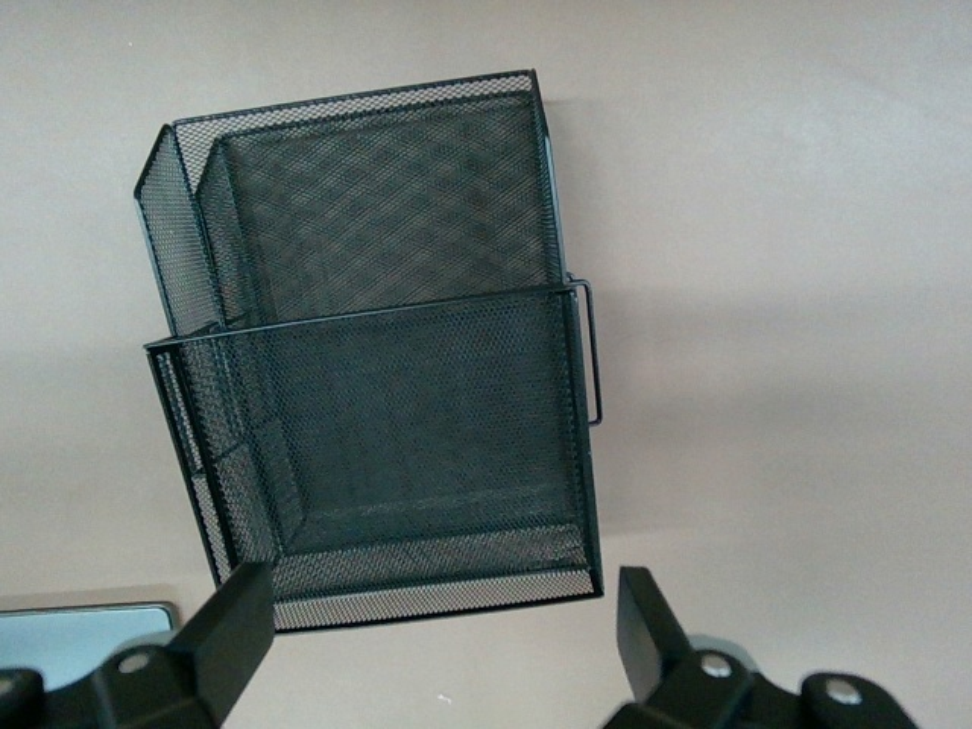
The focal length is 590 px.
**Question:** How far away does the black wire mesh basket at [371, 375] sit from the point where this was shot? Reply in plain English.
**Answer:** 48.5 centimetres or so.

